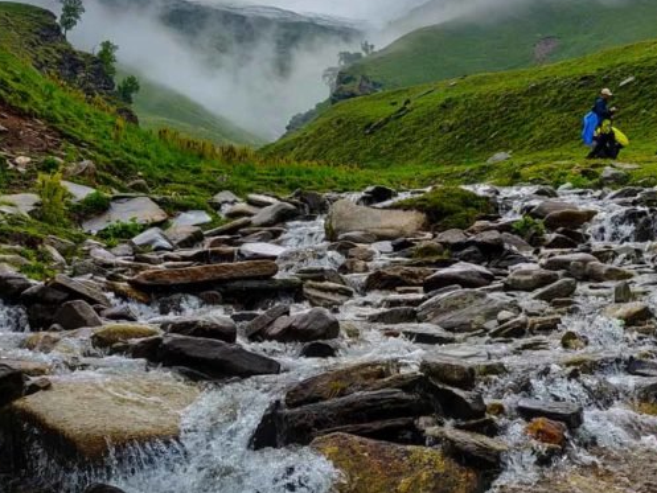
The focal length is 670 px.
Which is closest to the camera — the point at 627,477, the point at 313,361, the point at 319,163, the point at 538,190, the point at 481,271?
the point at 627,477

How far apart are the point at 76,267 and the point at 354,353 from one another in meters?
6.19

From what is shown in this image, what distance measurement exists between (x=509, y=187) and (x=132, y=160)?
42.5 ft

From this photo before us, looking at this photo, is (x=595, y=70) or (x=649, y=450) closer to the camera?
(x=649, y=450)

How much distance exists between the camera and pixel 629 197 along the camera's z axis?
17.5 metres

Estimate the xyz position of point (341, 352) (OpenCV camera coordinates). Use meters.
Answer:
(0.17, 1.33, 8.46)

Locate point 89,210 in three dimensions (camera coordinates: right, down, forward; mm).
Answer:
(-6020, -901, 17135)

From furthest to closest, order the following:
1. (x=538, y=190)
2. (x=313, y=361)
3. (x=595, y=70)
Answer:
(x=595, y=70), (x=538, y=190), (x=313, y=361)

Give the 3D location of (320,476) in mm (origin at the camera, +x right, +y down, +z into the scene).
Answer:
(-63, 1894, 5550)

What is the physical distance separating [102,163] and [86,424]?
55.1ft

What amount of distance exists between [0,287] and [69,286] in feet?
3.21

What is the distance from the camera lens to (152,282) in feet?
36.9

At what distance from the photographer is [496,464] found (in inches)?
220

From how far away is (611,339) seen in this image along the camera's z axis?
27.4ft

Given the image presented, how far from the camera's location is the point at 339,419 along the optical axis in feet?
20.3

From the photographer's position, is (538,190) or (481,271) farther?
(538,190)

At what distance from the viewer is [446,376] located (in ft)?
22.9

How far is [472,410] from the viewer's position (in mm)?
6337

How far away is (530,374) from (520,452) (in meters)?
1.52

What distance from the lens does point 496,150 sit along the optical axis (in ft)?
160

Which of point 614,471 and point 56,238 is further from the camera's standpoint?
point 56,238

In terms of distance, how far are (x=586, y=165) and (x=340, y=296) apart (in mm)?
15996

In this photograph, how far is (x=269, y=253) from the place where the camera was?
14.9 m
